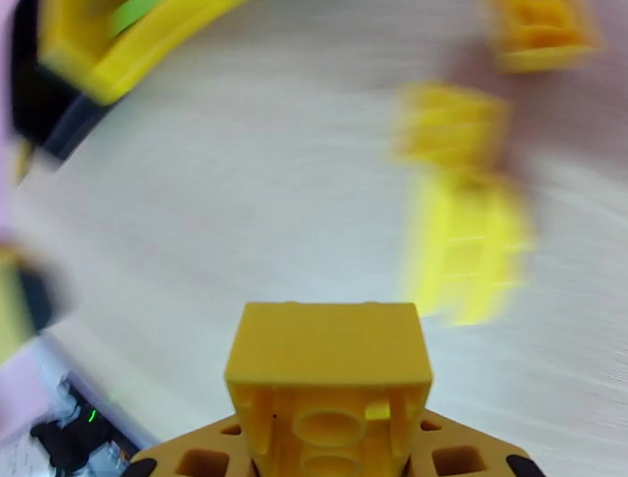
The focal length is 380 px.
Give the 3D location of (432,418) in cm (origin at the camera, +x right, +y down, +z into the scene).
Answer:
(2.8, 4.3, 7.7)

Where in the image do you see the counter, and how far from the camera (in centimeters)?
[225, 209], 22.4 centimeters

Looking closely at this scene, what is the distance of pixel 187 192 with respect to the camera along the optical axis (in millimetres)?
236

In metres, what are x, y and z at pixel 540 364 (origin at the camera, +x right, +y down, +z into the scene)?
(0.117, 0.066, 0.159)

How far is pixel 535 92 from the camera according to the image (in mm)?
132

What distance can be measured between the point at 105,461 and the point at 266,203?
1.806ft

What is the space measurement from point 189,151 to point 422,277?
0.163 metres

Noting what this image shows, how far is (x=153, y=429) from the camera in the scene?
1.196ft

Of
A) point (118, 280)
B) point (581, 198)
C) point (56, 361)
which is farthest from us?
point (56, 361)

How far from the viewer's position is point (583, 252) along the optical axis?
0.138 m

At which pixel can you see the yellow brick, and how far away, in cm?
[328,360], 5.5 cm

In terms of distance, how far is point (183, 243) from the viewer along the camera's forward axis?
249 mm

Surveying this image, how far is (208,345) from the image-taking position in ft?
0.869

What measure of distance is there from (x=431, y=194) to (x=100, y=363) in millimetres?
432

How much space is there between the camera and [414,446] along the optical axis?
2.66 inches

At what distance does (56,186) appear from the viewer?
0.333 m

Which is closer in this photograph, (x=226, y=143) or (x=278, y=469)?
(x=278, y=469)

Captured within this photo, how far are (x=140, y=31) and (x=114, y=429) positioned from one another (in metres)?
0.510

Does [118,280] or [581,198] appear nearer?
[581,198]
